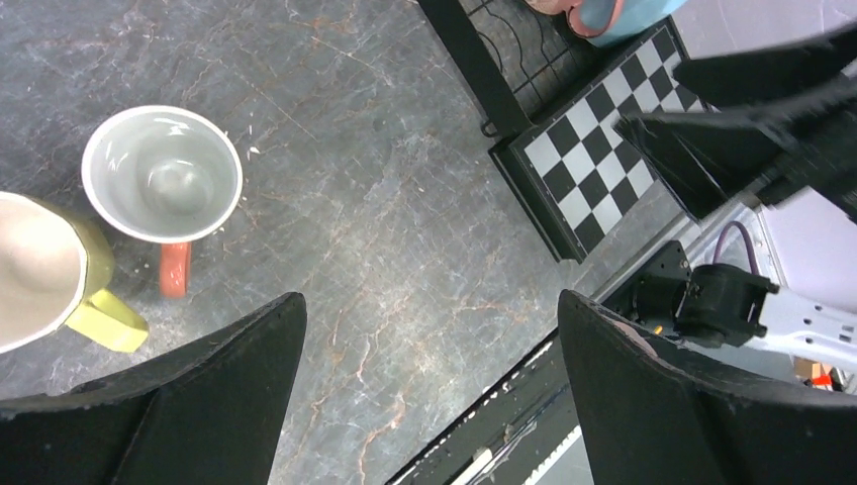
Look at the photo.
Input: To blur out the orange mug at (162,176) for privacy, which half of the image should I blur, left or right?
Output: Left
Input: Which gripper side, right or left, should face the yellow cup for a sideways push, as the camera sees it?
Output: Left
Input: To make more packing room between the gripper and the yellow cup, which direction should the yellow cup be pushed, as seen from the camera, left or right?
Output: Left
